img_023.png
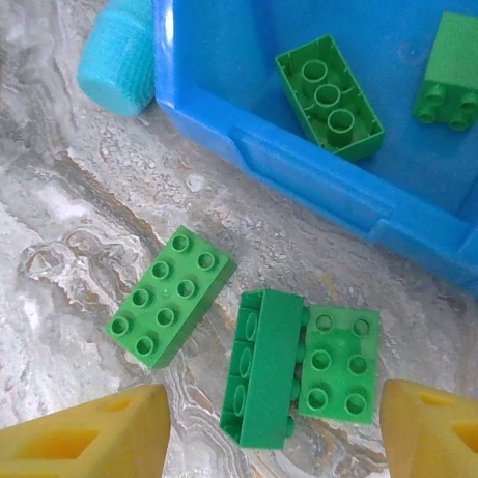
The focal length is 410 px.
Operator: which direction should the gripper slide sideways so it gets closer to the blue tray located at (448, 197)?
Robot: right
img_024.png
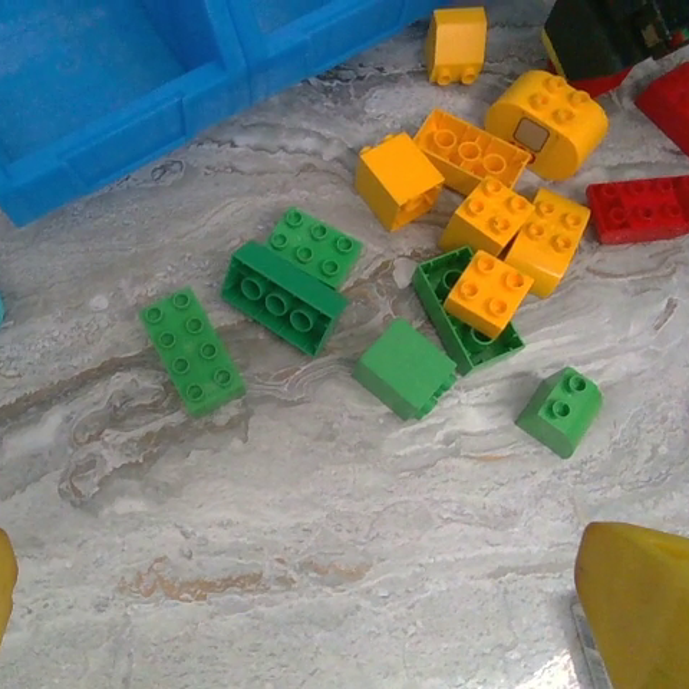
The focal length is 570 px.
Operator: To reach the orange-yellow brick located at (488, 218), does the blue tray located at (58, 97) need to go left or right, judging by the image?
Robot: right
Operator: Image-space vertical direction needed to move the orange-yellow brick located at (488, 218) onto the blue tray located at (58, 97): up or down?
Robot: up
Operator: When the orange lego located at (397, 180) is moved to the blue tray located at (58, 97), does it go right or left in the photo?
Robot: left
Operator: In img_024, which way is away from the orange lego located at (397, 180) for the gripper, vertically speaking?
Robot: down
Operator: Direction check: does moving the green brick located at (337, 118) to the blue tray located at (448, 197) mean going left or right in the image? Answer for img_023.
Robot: right
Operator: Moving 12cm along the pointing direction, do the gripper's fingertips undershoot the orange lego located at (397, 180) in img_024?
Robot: Yes
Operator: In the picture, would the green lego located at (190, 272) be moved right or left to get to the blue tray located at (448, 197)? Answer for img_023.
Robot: right
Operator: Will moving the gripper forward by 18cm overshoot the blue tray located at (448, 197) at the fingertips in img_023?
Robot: Yes
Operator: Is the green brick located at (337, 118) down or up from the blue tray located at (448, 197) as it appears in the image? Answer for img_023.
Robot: up
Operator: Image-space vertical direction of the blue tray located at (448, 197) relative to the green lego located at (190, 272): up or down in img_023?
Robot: up
